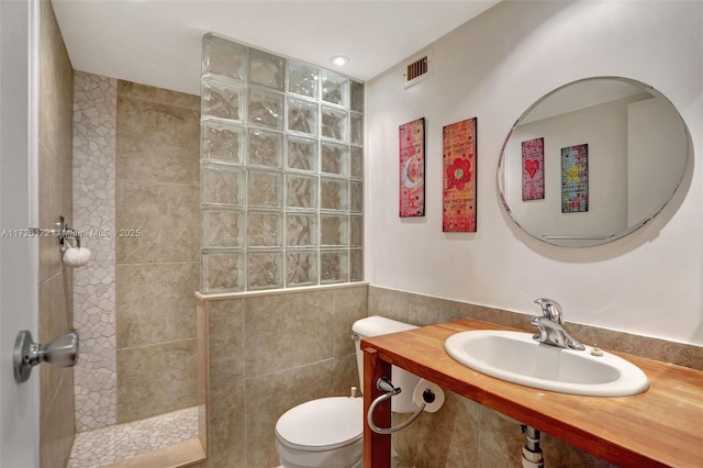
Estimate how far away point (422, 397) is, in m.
1.217
